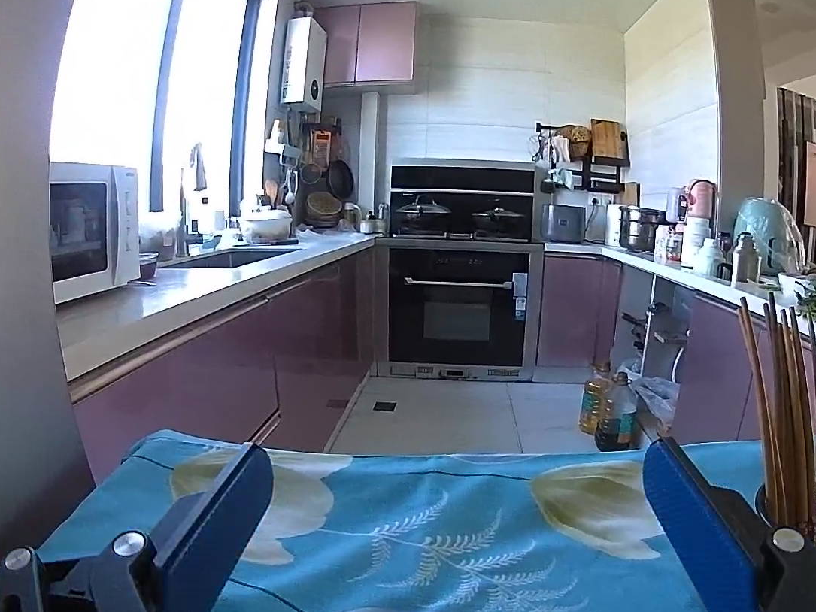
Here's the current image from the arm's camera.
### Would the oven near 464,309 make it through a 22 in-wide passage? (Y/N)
N.

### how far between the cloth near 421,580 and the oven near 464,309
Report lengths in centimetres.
225.1 cm or so.

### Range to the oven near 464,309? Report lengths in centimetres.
Approximately 251.3 cm.

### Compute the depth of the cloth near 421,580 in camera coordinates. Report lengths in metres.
Estimated at 0.271 m.

